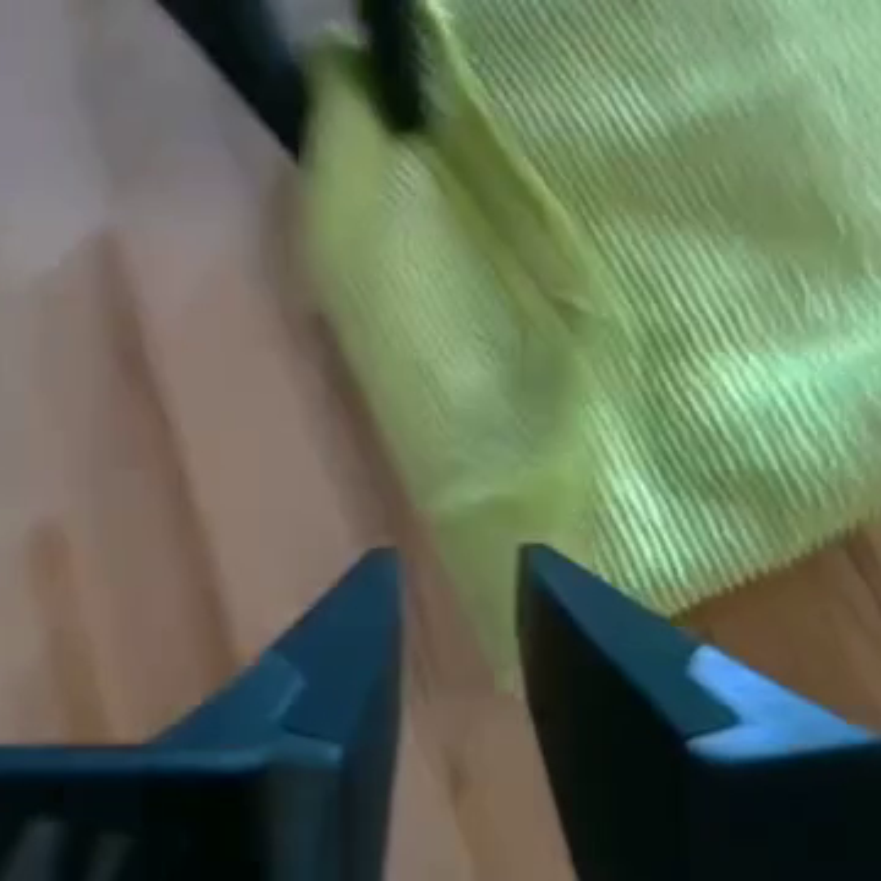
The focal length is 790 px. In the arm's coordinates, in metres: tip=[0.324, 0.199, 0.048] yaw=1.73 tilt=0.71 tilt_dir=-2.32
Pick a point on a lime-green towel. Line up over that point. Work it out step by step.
Lime-green towel: pixel (737, 270)
Spot straight below the gripper: (568, 581)
Error right in the picture: about 0.034 m
Error up in the picture: about 0.056 m
Picture right, in the arm's axes = (cos(yaw), sin(yaw)) = (cos(1.73), sin(1.73)) = (-0.159, 0.987)
Picture up, in the arm's axes = (-sin(yaw), cos(yaw)) = (-0.987, -0.159)
Move = error right * picture right + error up * picture up = 0.034 * (-0.159, 0.987) + 0.056 * (-0.987, -0.159) = (-0.061, 0.025) m
Goal = tip + move = (0.324, 0.199) + (-0.061, 0.025) = (0.263, 0.224) m
Length of the move = sqrt((-0.061)^2 + 0.025^2) = 0.066 m
Lined up already (within 0.02 m)? 0.066 >= 0.02, so no
